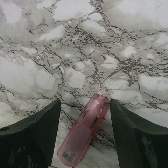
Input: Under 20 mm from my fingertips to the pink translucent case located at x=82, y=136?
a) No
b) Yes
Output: a
